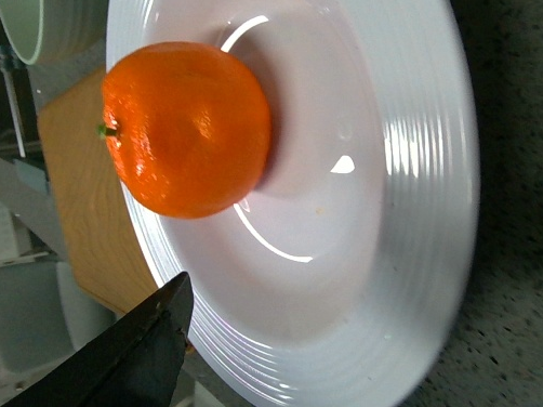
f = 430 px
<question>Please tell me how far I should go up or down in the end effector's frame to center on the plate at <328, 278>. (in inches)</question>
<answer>2 in down</answer>
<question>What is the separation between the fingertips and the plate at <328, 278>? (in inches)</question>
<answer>3 in</answer>
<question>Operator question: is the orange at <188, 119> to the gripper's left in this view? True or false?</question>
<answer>True</answer>
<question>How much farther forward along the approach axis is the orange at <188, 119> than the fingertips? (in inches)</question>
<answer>3 in</answer>
